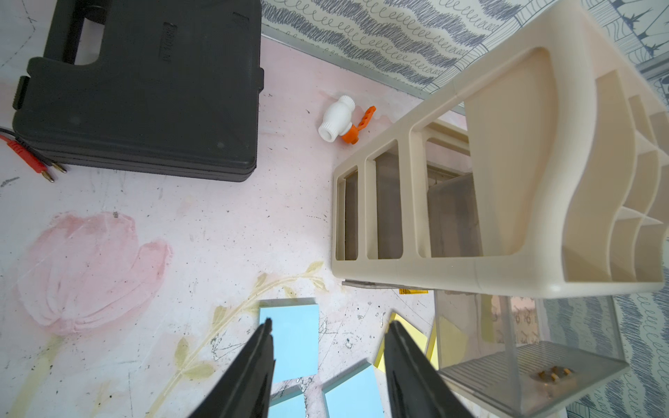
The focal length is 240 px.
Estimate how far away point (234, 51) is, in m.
0.27
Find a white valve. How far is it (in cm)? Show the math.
Position in the image: (335, 125)
Opposite edges: (321, 136), (354, 103)
Size in the image = sqrt((354 - 321)^2 + (136 - 103)^2) = 47 px
Real size ≈ 7.5 cm
Depth = focal length * real size / size in the image = 240 * 7.5 / 47 = 38.3 cm
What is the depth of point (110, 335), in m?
0.22
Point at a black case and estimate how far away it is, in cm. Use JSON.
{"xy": [156, 109], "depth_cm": 22.3}
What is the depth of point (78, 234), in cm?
22.8
